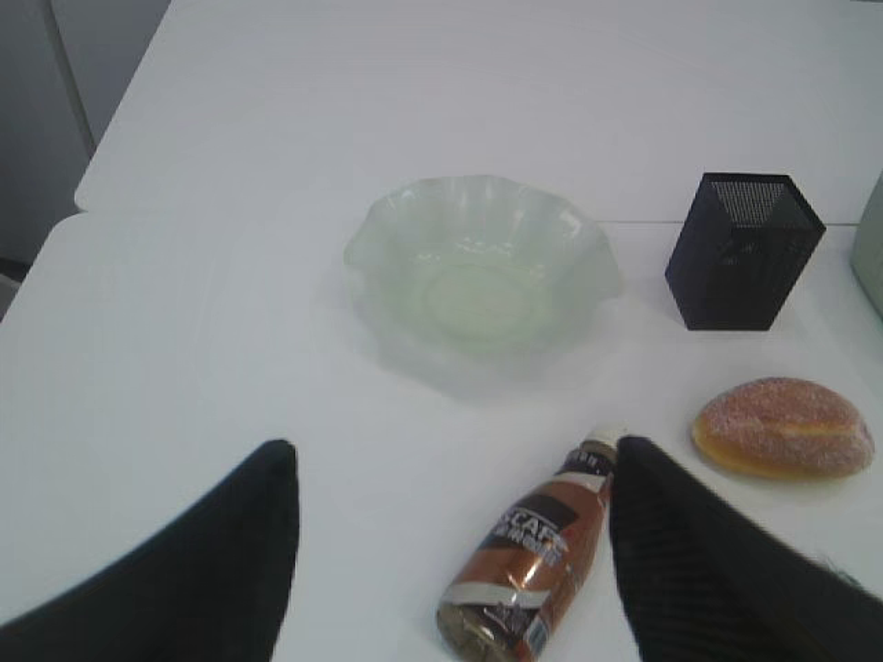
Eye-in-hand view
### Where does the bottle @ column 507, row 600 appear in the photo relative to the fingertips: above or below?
below

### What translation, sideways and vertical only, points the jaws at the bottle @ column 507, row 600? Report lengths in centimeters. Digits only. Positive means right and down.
[2.9, 18.8]

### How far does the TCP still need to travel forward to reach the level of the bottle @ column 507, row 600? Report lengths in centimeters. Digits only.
16.8

